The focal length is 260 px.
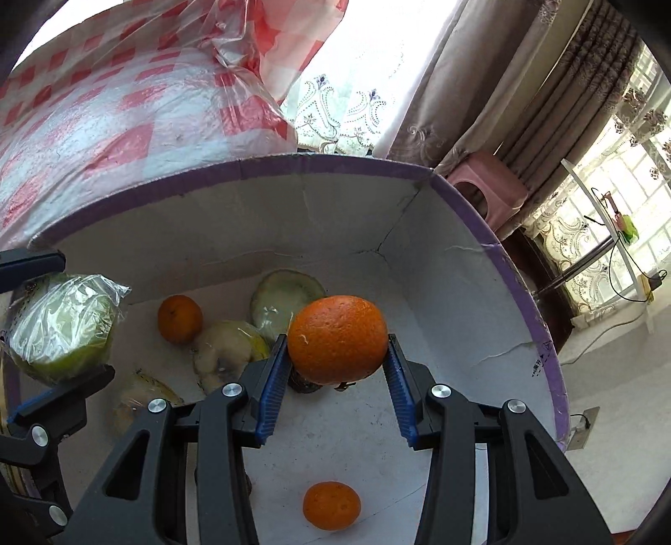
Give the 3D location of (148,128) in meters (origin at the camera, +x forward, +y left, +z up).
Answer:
(0.136, 0.148, 0.117)

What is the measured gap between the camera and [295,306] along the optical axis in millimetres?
185

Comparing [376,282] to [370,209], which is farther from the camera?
[376,282]

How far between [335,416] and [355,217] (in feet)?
0.537

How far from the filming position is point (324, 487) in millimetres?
135

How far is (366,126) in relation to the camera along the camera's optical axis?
3.053 feet

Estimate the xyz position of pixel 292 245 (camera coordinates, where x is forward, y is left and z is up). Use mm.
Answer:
(217, 38, 27)

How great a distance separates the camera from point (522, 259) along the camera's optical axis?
129.4 centimetres

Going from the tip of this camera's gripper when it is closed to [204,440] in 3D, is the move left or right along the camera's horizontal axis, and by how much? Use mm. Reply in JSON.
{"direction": "left", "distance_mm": 37}

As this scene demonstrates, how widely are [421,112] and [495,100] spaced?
0.931ft

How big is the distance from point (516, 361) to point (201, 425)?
204mm

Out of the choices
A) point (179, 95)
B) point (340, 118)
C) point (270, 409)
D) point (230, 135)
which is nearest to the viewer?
point (270, 409)

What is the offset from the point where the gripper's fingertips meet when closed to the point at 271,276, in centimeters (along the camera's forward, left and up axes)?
(6.2, 5.1, 3.7)

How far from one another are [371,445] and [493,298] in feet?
0.496

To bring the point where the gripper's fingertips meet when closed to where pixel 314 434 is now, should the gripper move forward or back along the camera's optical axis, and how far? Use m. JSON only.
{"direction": "forward", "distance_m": 0.043}

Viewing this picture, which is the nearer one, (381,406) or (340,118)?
(381,406)

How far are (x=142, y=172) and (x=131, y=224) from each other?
33mm

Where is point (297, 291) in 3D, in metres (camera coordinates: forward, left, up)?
(0.192, 0.030, -0.010)

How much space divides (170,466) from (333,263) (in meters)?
0.220

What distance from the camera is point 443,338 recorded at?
0.715 feet

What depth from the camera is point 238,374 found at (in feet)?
0.486

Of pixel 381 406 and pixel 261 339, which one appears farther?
pixel 381 406

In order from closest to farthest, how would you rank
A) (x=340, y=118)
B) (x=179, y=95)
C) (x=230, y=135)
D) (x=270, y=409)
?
1. (x=270, y=409)
2. (x=230, y=135)
3. (x=179, y=95)
4. (x=340, y=118)

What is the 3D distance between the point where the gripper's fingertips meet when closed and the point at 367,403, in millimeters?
97

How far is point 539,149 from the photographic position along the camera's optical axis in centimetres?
82.1

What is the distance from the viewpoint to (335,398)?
191mm

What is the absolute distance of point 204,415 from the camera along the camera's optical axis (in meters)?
0.062
